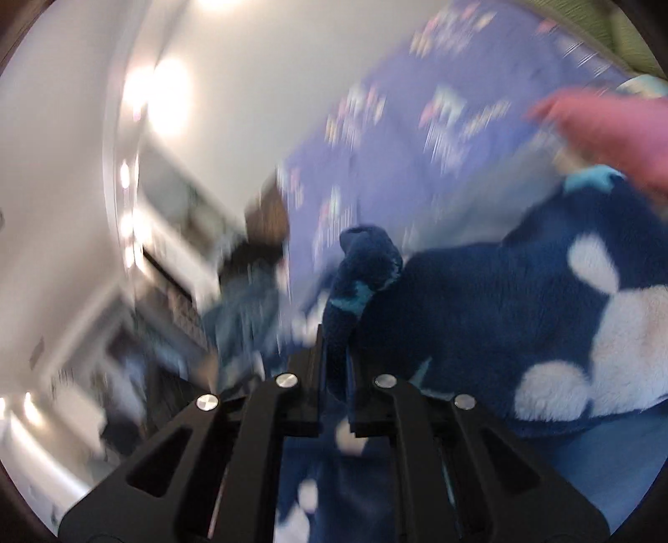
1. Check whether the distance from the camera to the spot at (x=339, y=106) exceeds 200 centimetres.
no
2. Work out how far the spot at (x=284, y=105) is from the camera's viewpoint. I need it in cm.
It's roughly 122.6 centimetres from the lens.
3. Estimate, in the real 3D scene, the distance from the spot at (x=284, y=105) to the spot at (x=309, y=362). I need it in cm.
That's roughly 149.2 centimetres.
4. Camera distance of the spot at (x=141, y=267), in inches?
147.7 inches from the camera.
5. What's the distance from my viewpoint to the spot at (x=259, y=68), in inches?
It's 43.3 inches away.
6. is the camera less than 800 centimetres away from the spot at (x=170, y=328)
yes
